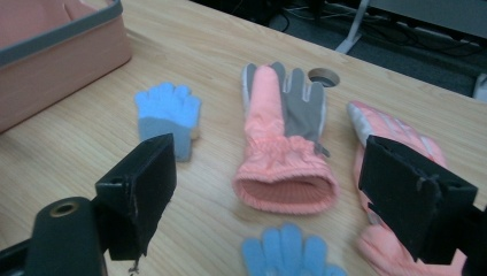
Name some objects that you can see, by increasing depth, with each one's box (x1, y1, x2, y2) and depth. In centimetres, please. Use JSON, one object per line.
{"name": "pink gray glove", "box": [347, 101, 466, 276], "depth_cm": 20.1}
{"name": "pink gray glove", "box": [233, 63, 339, 214], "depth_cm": 21.7}
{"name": "small blue glove", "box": [241, 223, 347, 276], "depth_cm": 21.9}
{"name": "pink storage bin", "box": [0, 0, 131, 132], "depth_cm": 29.0}
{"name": "small blue glove", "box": [134, 83, 201, 162], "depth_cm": 32.2}

